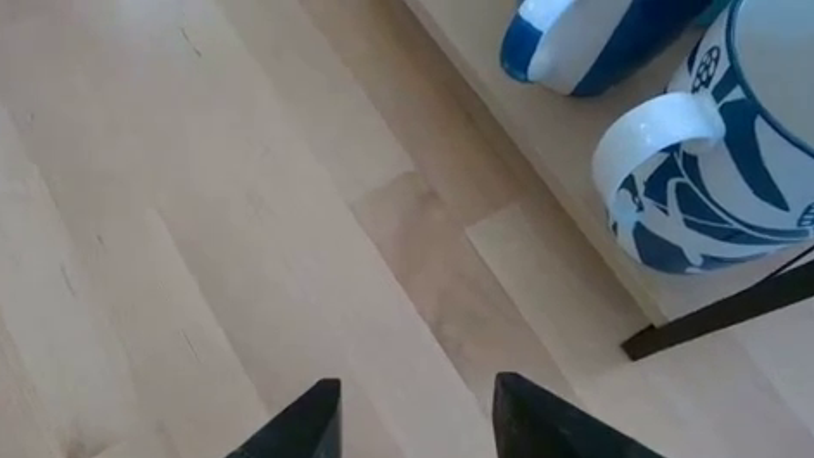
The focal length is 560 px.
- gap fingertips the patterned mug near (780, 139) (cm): 14.2
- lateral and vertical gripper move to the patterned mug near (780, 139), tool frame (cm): right 11.1, then up 4.6
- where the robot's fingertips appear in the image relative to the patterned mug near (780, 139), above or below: below
